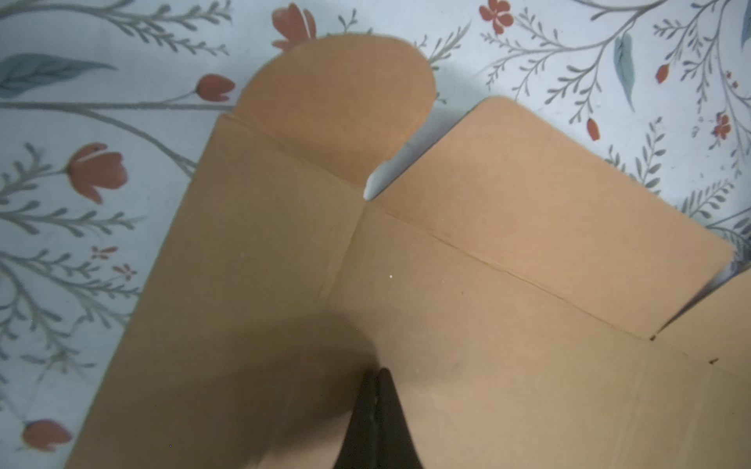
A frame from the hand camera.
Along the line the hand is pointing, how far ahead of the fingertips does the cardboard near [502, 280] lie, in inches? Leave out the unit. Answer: 1.0
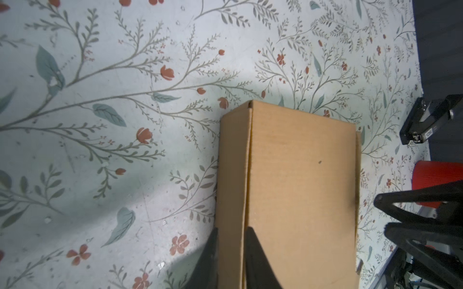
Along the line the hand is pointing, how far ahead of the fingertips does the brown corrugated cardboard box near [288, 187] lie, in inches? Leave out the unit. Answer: 1.6
